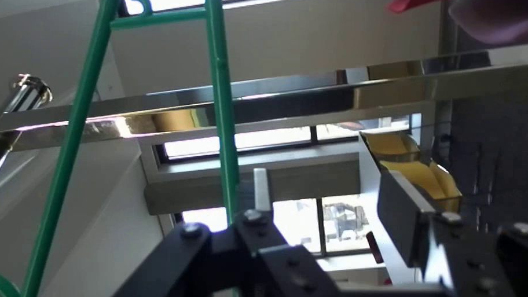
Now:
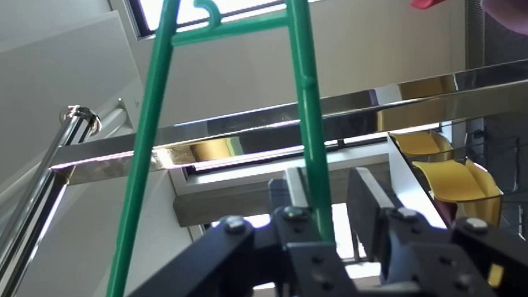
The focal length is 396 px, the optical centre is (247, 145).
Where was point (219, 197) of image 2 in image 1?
[191, 186]
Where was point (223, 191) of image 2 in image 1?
[195, 182]
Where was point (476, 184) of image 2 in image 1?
[438, 185]
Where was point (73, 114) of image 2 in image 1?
[23, 82]
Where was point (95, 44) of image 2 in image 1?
[69, 24]
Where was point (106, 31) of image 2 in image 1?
[82, 11]
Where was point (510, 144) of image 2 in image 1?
[473, 149]
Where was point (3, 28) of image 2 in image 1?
out of view
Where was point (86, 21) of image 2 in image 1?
out of view
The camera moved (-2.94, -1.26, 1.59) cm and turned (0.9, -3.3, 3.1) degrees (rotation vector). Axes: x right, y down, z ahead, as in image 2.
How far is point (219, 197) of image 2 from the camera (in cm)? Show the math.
In image 1: (191, 186)
Lens distortion: small
With the camera's turn undone = (191, 186) rotated by (-0.9, 3.3, -3.1) degrees = (216, 194)
Disparity in x = 216 - 219 = -3 px, too small to triangulate
Depth ≈ 400.3 cm
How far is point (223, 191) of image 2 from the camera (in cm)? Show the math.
In image 1: (195, 182)
Lens distortion: small
With the camera's turn undone = (195, 182) rotated by (-0.9, 3.3, -3.1) degrees = (220, 190)
Disparity in x = 220 - 223 = -3 px, too small to triangulate
Depth ≈ 399.7 cm
